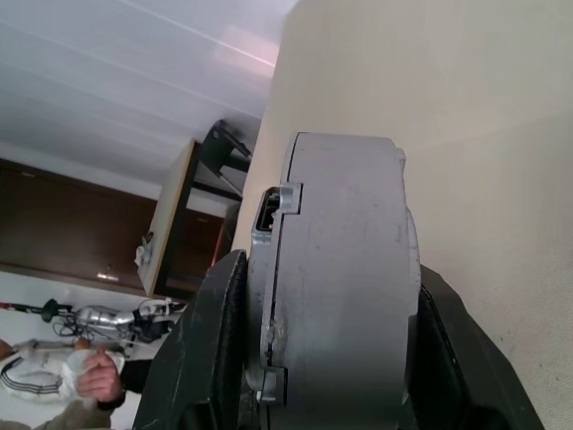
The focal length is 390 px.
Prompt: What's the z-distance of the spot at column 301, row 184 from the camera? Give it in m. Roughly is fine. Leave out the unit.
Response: 0.08

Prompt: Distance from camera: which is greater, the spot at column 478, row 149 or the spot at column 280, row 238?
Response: spot at column 478, row 149

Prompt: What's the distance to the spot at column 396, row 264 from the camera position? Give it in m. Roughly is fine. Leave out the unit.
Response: 0.07

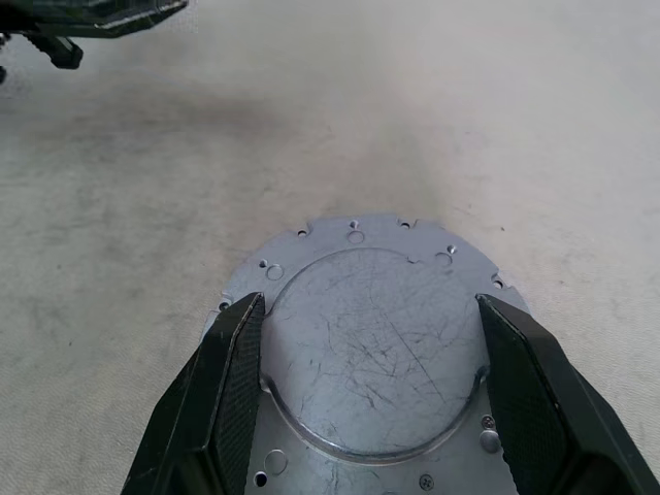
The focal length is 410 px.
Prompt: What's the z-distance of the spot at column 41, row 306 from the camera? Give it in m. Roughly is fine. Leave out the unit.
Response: 0.14

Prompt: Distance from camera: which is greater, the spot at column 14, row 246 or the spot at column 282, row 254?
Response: spot at column 14, row 246

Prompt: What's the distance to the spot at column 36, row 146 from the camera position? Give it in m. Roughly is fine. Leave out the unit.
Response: 0.20

